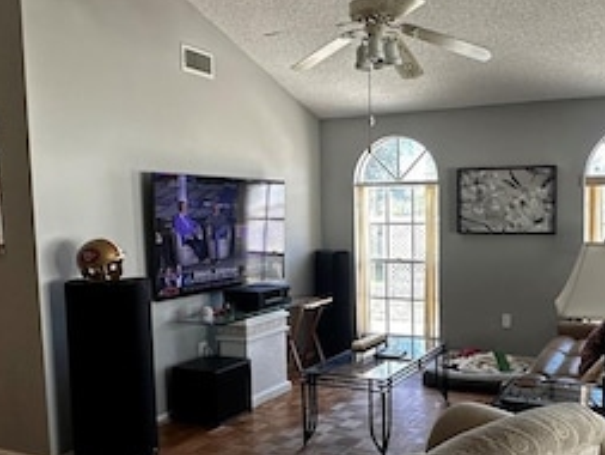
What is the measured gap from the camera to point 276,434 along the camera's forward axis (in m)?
4.03

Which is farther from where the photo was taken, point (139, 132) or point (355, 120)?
point (355, 120)

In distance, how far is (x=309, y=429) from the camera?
385cm

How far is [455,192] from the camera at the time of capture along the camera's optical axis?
19.0 feet

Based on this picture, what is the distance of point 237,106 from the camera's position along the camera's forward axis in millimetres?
5263

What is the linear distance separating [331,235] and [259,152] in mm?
1429

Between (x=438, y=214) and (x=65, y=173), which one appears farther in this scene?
(x=438, y=214)

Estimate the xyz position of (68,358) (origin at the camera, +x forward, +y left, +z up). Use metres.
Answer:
(3.81, 1.29, -0.76)

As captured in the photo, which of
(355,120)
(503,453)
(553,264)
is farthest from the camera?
(355,120)

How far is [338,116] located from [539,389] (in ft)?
13.8

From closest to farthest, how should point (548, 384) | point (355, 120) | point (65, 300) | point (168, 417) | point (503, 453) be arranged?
point (503, 453), point (548, 384), point (65, 300), point (168, 417), point (355, 120)

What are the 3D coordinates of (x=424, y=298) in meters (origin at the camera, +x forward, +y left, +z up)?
(6.13, -1.27, -0.72)

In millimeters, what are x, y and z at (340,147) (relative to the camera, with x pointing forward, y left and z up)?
(6449, -447, 808)

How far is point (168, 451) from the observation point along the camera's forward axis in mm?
3872

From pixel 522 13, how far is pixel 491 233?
219cm

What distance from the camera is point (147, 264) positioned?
440 cm

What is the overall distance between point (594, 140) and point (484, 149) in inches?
39.0

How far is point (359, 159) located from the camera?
20.9ft

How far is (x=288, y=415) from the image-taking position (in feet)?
14.4

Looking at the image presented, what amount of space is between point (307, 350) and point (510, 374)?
197 cm

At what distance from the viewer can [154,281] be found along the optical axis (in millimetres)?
4382

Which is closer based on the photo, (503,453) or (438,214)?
(503,453)

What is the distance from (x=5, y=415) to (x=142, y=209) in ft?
4.78
